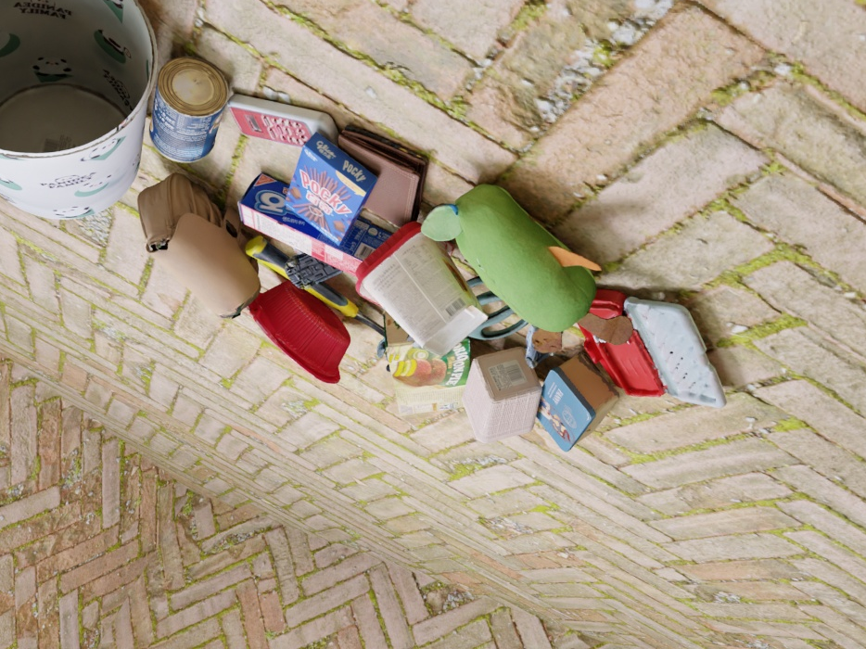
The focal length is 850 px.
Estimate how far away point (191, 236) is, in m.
1.131
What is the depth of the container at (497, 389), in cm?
119.7
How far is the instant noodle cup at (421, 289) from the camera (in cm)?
99.3
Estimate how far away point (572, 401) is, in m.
1.135
